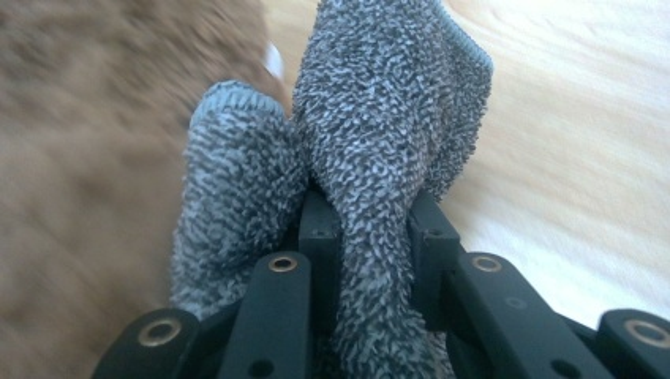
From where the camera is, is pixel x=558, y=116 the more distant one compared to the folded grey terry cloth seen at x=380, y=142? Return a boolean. True
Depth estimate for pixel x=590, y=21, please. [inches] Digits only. 7.2
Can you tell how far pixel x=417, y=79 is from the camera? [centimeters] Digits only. 8.4
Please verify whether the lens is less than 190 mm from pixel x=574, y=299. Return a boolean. True
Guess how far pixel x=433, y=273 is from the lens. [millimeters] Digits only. 75
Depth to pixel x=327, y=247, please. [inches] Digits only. 2.9
